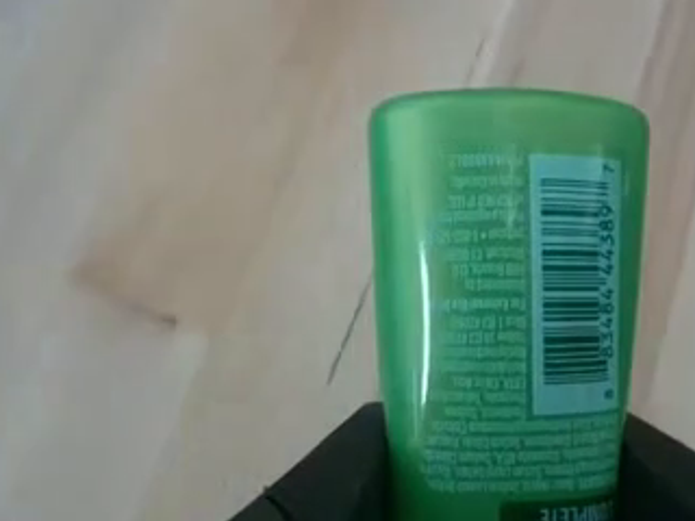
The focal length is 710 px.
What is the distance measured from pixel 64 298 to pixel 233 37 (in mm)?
88

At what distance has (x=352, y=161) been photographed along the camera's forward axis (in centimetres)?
20.4

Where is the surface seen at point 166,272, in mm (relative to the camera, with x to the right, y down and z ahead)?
(-48, 4, 198)

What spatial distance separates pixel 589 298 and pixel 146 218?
14.8 cm

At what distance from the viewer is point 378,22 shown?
21.5cm

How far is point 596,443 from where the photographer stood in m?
0.080

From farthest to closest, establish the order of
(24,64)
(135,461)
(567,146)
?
(24,64) > (135,461) > (567,146)

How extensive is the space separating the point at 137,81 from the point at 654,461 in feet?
0.591

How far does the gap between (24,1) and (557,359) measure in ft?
0.663

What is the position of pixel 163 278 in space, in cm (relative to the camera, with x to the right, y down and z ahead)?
(-4.9, 0.5, 19.8)

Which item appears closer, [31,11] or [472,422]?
[472,422]

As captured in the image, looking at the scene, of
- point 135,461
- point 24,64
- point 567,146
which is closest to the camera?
point 567,146

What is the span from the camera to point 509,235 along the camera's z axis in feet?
0.264

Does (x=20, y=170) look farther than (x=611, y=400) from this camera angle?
Yes

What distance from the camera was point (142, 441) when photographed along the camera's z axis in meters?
0.187

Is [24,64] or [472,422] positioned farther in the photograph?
[24,64]

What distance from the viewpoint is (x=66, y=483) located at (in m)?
0.185

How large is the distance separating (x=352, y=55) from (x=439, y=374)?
0.489 feet

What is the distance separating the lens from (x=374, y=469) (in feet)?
0.270

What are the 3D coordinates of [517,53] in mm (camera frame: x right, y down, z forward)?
(51, -62, 210)

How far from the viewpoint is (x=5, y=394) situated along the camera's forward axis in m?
0.191

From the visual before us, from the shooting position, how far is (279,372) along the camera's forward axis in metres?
0.189

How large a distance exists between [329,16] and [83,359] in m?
0.120
